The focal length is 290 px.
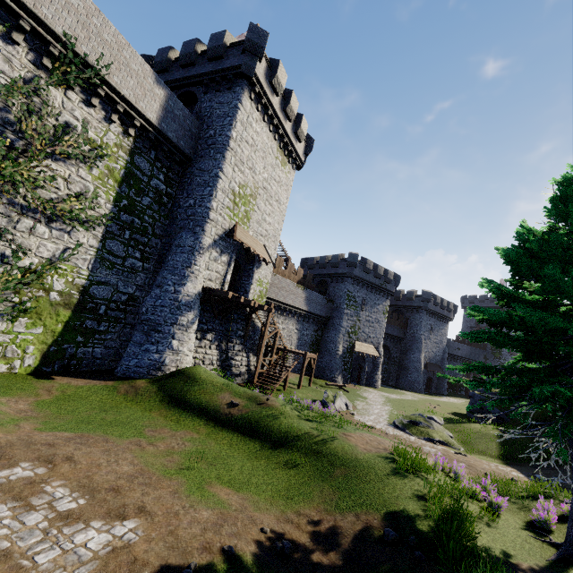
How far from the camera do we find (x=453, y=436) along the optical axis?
20.0 metres

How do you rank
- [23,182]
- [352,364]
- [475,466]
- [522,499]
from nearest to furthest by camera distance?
[522,499], [23,182], [475,466], [352,364]

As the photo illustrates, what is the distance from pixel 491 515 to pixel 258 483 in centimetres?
703

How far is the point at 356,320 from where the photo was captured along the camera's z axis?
39469 mm

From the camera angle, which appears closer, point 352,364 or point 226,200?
point 226,200

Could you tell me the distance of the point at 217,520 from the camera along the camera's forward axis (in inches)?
259

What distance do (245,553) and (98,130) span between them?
17.5m

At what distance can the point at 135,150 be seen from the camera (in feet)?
51.8

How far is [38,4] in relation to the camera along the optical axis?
1095 cm

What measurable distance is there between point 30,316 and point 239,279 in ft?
41.3

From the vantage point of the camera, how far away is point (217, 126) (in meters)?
18.7

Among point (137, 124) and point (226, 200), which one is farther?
point (226, 200)

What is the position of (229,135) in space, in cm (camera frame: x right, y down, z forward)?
(-363, -963, 1830)

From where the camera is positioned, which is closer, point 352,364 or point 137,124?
point 137,124

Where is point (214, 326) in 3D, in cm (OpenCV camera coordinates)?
(-500, 276, 1988)

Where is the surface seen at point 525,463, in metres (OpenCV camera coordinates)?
(13.52, 9.98, 16.17)

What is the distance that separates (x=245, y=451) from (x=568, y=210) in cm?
1344

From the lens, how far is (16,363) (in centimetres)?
1226

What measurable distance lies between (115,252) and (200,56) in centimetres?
1556

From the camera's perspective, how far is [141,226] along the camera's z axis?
16.7 meters

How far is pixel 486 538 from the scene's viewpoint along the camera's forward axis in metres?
7.54

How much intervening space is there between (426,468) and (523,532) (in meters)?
2.80

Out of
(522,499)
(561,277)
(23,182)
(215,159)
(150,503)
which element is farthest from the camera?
(215,159)
